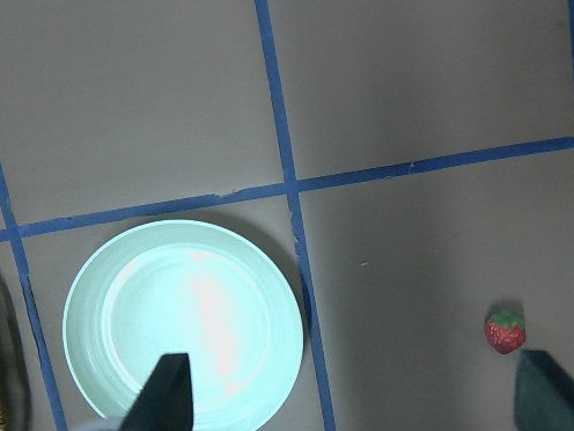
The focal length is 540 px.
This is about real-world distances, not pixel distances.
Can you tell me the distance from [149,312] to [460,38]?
336 millimetres

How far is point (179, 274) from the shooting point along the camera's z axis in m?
0.457

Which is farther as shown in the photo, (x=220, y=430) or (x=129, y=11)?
(x=220, y=430)

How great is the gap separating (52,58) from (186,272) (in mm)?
201

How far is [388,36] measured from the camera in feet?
1.390

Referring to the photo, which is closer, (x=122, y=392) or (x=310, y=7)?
(x=310, y=7)

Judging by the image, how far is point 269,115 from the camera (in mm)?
438

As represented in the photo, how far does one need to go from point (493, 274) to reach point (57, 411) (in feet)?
1.320

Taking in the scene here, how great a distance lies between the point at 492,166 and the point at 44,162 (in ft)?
1.200

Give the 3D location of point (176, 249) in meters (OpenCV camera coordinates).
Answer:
(-0.091, 0.028, 0.451)

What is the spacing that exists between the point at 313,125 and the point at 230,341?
194mm

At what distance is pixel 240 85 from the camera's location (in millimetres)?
437

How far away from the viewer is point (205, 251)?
0.450 m

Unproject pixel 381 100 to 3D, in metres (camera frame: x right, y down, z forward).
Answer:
(0.075, -0.091, 0.431)

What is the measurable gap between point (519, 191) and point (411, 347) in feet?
0.519

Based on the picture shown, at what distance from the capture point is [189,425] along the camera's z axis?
14.2 cm

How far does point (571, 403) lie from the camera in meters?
0.112

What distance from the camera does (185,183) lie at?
1.481 ft

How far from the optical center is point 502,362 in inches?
17.98

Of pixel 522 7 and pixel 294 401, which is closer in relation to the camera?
pixel 522 7

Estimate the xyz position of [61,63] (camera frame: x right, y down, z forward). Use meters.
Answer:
(-0.178, -0.121, 0.444)
